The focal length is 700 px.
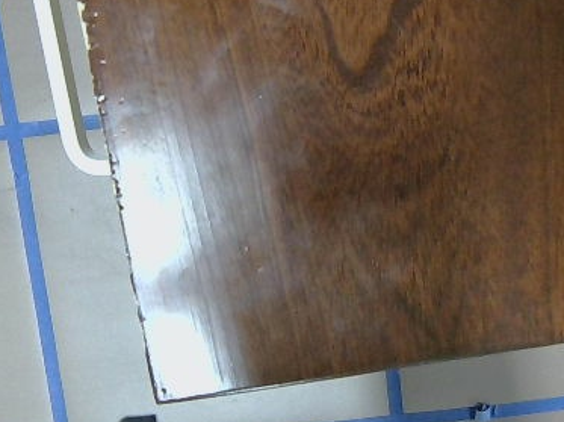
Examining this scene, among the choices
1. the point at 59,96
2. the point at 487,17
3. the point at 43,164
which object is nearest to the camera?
the point at 487,17

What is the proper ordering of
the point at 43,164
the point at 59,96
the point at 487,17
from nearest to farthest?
the point at 487,17
the point at 59,96
the point at 43,164

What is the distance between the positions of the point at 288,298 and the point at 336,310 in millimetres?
20

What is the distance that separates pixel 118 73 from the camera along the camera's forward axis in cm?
26.5

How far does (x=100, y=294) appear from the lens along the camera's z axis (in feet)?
1.65

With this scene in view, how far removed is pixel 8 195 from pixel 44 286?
68 mm

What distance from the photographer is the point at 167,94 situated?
0.27 metres

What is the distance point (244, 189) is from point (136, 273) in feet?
0.18

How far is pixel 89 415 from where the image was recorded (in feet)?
1.70

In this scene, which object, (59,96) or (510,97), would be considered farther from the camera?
(59,96)

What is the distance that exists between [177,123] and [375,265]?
9.4 centimetres

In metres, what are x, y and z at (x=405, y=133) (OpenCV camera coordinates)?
(0.047, -0.030, 0.266)

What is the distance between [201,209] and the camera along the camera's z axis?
27.4cm

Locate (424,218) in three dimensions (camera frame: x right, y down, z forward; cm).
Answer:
(5.5, 0.3, 27.1)

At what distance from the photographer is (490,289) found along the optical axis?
275 mm

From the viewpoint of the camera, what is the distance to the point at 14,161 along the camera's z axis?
0.49 metres

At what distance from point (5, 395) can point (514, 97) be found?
16.64 inches

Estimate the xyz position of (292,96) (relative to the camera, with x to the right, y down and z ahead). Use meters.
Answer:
(0.004, -0.044, 0.265)

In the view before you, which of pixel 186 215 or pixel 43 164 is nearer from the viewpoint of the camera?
pixel 186 215

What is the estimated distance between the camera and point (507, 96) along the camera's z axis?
26.2cm

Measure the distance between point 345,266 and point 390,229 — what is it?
23mm

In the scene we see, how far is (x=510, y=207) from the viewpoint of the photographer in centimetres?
26.9

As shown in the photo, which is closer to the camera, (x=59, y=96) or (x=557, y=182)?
(x=557, y=182)
